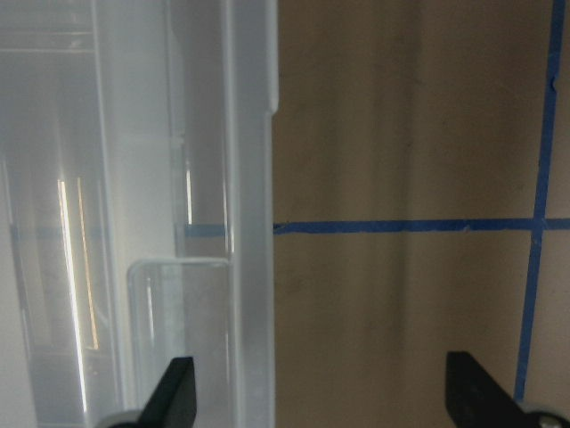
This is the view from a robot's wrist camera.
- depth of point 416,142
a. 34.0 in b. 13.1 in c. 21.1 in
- b.
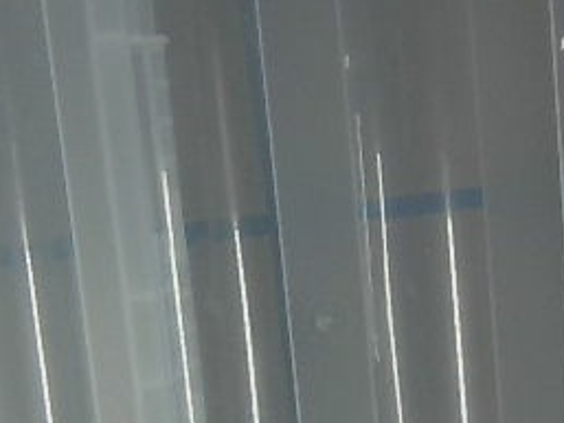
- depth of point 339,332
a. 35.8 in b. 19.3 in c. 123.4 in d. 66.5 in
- b.
